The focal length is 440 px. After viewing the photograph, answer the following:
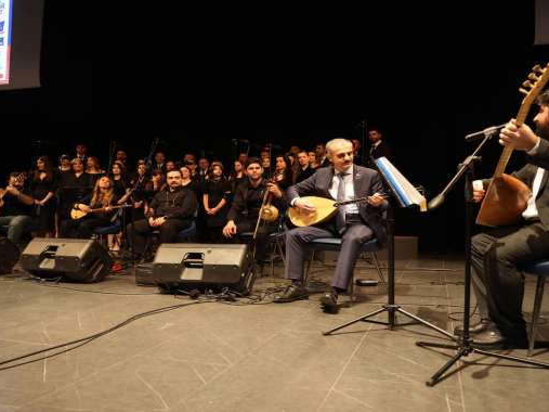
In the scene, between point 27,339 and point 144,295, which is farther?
point 144,295

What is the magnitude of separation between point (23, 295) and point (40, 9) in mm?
3942

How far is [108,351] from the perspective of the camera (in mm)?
2069

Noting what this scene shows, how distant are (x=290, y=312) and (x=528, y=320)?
149cm

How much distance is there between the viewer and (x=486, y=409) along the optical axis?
1424mm

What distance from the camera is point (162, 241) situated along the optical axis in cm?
455

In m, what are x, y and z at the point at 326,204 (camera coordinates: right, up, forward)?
(0.40, 0.01, 3.32)

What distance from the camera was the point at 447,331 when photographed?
2.40 meters

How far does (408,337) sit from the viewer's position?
2.25 meters

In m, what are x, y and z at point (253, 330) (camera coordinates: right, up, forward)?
(-0.11, -0.68, 2.42)

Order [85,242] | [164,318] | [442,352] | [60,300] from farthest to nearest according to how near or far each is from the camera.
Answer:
[85,242] → [60,300] → [164,318] → [442,352]

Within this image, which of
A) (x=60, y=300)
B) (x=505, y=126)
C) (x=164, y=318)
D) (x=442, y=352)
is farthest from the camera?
(x=60, y=300)

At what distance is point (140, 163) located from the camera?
22.0 feet

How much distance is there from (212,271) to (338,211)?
1.05m

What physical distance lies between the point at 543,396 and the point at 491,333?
0.64 metres

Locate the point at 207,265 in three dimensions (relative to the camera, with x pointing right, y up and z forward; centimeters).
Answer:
(-51, -45, 337)

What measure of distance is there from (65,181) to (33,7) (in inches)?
89.8

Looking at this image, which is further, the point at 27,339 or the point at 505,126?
the point at 27,339

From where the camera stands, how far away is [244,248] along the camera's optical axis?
3.41 meters

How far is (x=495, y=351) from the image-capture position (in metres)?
2.05

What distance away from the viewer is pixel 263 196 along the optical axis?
4516mm

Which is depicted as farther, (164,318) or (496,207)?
(164,318)

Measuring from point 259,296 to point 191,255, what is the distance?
0.66m
